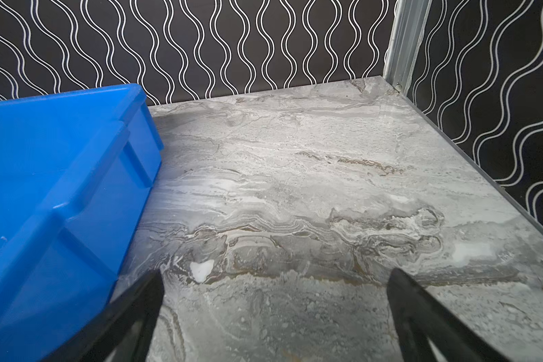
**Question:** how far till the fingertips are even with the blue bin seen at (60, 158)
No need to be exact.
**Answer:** Only counting the approach direction, the blue bin seen at (60, 158) is forward of the fingertip plane by 20 centimetres.

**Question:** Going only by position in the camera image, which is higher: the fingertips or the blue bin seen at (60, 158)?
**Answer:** The blue bin seen at (60, 158) is higher in the camera image.

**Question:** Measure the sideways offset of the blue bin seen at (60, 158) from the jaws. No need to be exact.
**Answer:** The lateral move that lines the hand up with the blue bin seen at (60, 158) is 27 centimetres to the left.

